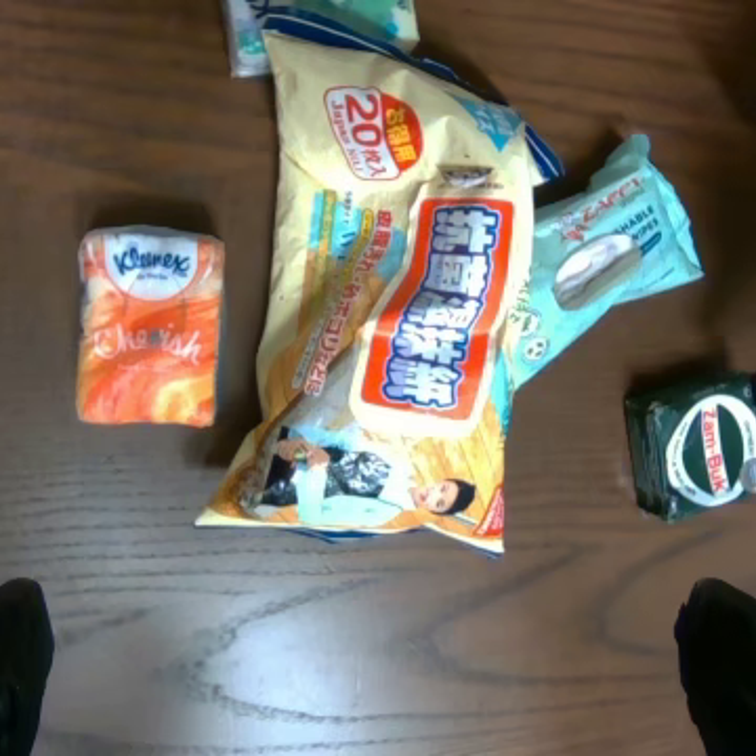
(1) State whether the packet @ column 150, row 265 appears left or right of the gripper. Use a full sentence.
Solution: The lateral correction needed for the packet @ column 150, row 265 is to the left.
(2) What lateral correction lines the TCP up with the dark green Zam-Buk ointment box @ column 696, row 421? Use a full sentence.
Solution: For the fingers to line up with the dark green Zam-Buk ointment box @ column 696, row 421, the hand should shift 15.8 cm right.
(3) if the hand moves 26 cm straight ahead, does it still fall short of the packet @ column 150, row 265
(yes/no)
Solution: no
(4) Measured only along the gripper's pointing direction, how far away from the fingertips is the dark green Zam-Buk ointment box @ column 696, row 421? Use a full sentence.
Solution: Counting only the direction the gripper points, the dark green Zam-Buk ointment box @ column 696, row 421 is ahead of the jaw tips by 20.8 cm.
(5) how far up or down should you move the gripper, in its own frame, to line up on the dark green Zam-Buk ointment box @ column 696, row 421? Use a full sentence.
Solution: The up/down move of the end effector in its own frame that lines it up with the dark green Zam-Buk ointment box @ column 696, row 421 is 8.6 cm down.
